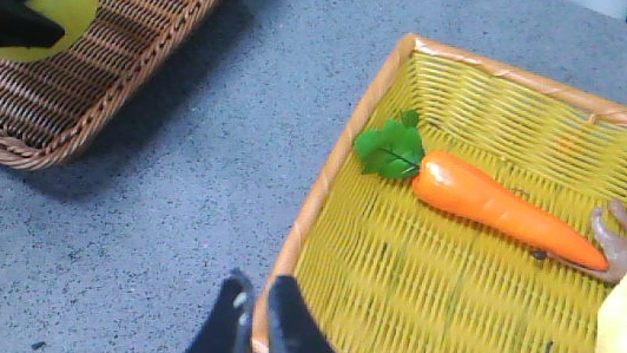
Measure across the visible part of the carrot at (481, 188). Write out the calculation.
True size ≈ 17.1 cm
Endpoints: (368, 131), (593, 246)
Size in pixels = √((593 − 368)² + (246 − 131)²) = 253 px
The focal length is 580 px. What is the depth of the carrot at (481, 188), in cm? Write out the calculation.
Depth = focal length × true size / size in pixels = 580 × 17.1 / 253 = 39.2 cm
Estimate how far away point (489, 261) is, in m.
0.419
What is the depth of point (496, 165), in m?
0.465
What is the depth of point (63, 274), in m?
0.418
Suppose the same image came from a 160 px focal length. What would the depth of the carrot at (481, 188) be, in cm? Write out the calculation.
Depth = focal length × true size / size in pixels = 160 × 17.1 / 253 = 10.8 cm
